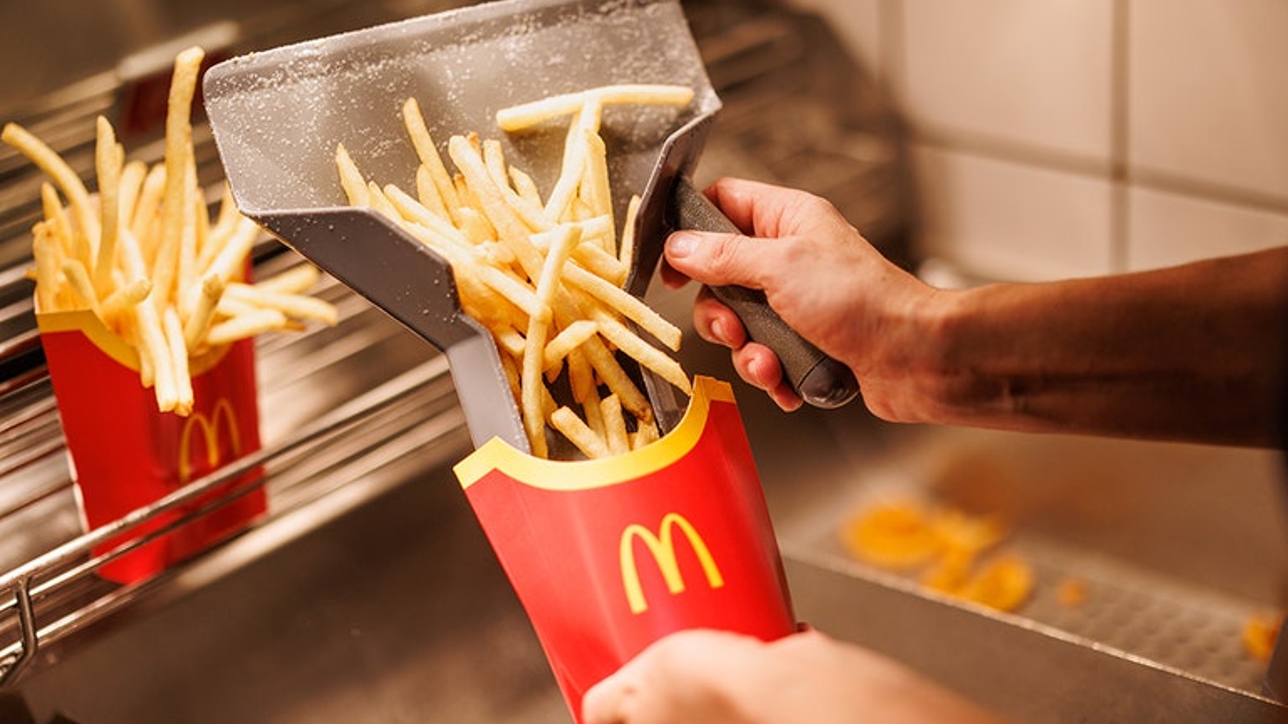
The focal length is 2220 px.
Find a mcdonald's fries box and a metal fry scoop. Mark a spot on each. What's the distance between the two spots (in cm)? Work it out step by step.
Mcdonald's fries box: pixel (636, 542), depth: about 77.6 cm
Metal fry scoop: pixel (460, 99), depth: about 88.3 cm
Offset in the image plane: about 18.2 cm
Depth offset = 88.3 - 77.6 = 10.7 cm
Total distance = sqrt(offset in the image plane^2 + depth offset^2) = sqrt(18.2^2 + 10.7^2) = 21.1 cm
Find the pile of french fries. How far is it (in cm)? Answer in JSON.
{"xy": [544, 265], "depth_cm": 81.3}
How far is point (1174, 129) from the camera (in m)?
1.171
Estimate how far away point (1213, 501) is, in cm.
117.2
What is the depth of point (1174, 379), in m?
0.823
